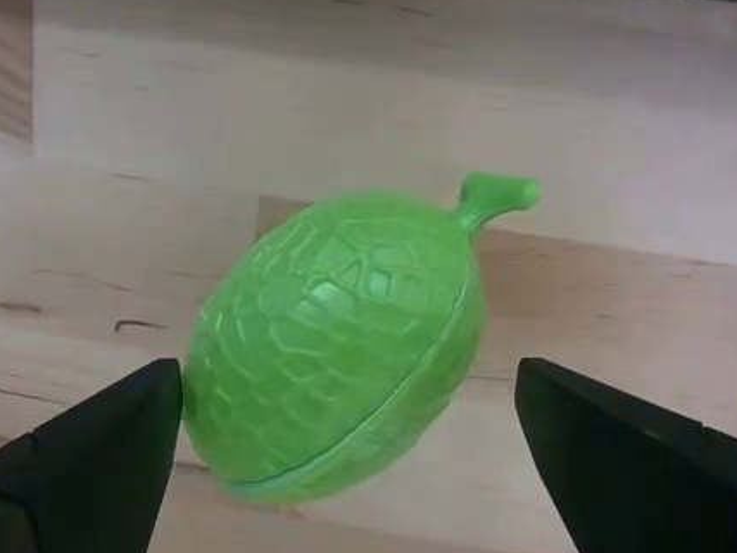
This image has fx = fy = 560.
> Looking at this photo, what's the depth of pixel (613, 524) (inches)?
3.3 in
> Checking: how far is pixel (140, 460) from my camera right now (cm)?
8.0 cm
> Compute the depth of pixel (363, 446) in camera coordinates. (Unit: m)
0.096 m
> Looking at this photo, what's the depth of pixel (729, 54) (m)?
0.122 m
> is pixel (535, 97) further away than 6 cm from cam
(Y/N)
Y
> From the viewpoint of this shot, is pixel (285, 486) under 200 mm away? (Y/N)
Y
